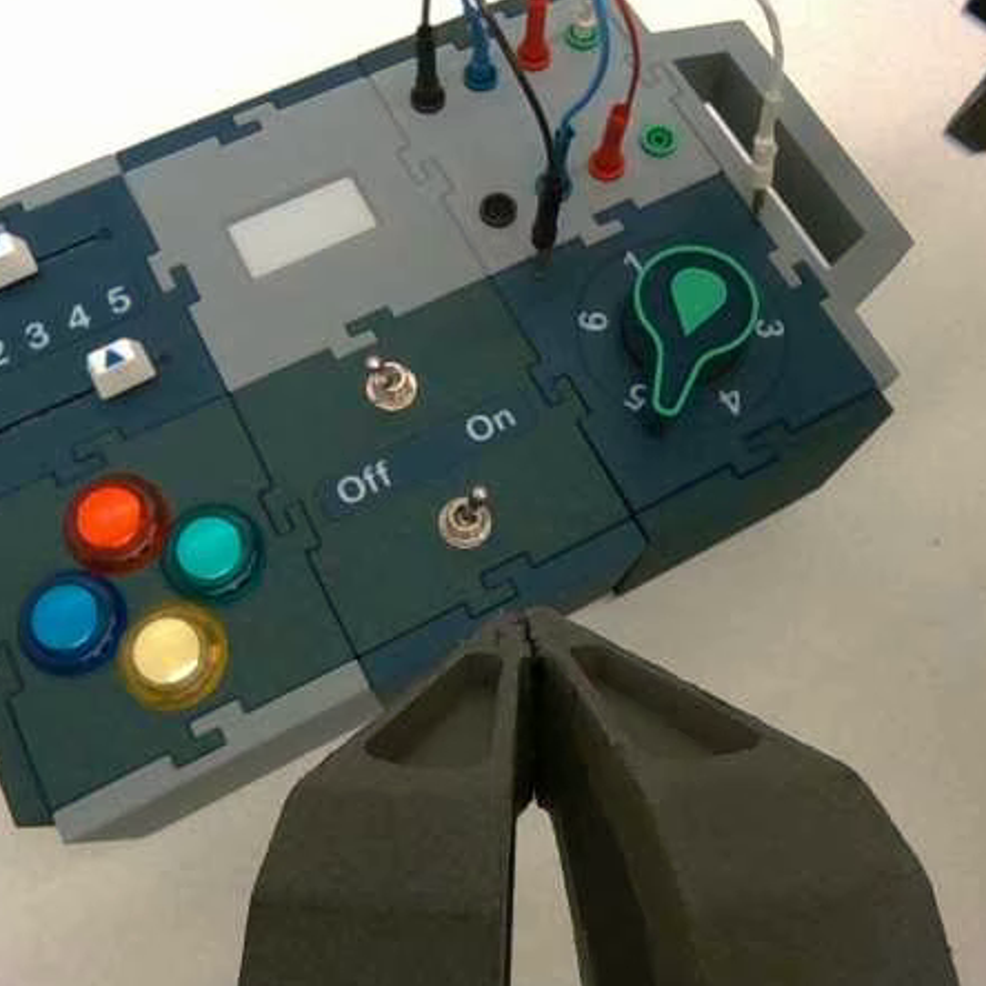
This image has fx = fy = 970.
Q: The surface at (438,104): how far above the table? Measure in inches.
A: 3.5 inches
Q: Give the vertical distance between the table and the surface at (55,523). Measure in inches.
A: 3.4 inches
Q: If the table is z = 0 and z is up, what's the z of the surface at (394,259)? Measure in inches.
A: 3.5 inches
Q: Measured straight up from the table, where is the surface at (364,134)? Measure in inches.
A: 3.5 inches
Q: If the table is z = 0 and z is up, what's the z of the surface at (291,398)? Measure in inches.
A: 3.5 inches
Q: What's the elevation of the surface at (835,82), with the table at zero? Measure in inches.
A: 0.0 inches
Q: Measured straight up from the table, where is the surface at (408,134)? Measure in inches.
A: 3.5 inches
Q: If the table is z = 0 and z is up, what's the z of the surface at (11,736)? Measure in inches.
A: 3.4 inches
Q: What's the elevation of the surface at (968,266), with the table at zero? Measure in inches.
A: 0.0 inches
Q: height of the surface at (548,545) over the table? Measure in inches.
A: 3.4 inches
